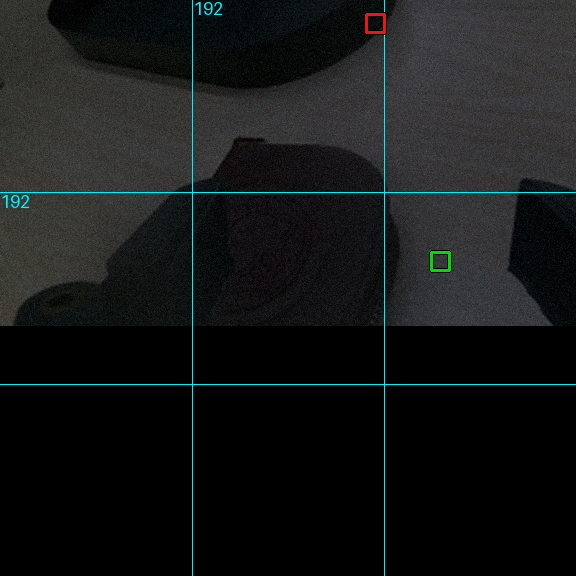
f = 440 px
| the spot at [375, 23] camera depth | 9.8 inches |
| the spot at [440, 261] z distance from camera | 6.2 inches |
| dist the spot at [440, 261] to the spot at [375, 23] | 5.9 inches |
